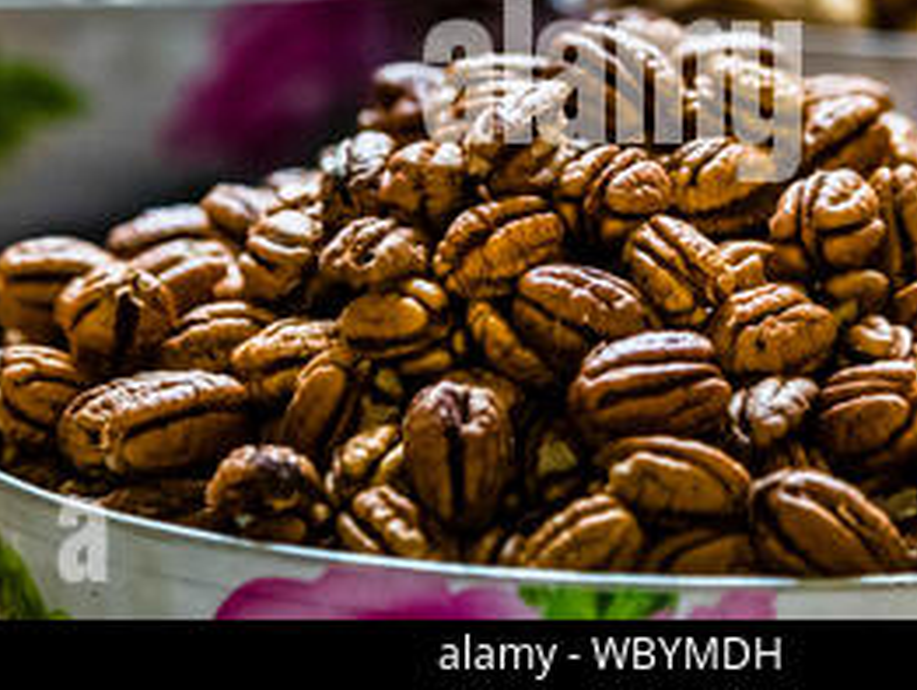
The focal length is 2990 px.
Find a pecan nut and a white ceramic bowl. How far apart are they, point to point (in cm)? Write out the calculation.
Pecan nut: at (155, 422), depth: about 47.5 cm
White ceramic bowl: at (397, 590), depth: about 44.3 cm
Offset in the image plane: about 4.6 cm
Depth offset = 47.5 - 44.3 = 3.2 cm
Distance = sqrt(offset in the image plane^2 + depth offset^2) = sqrt(4.6^2 + 3.2^2) = 5.6 cm
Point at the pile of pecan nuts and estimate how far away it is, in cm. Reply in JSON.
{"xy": [635, 341], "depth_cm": 47.0}
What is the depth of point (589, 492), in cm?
46.2
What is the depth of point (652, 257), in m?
0.487
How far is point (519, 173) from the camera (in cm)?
49.8
